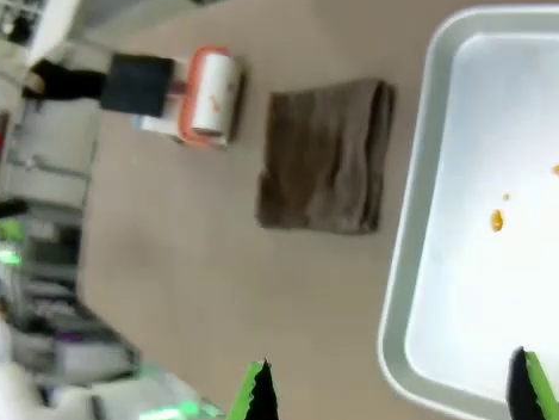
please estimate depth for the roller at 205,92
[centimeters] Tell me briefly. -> It's 53.7 centimetres away.
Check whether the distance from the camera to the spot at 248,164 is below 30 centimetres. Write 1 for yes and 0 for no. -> 0
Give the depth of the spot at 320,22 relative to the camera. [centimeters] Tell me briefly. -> 49.8 centimetres from the camera.
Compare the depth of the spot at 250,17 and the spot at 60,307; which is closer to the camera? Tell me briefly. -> The spot at 250,17, I think.
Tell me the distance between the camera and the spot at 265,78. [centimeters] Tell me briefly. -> It's roughly 54.8 centimetres from the lens.
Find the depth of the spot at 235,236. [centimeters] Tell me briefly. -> Approximately 54.8 centimetres.
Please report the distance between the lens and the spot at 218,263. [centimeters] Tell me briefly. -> I'd estimate 56.6 centimetres.
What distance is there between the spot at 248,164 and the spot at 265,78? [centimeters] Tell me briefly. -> They're about 11.4 centimetres apart.
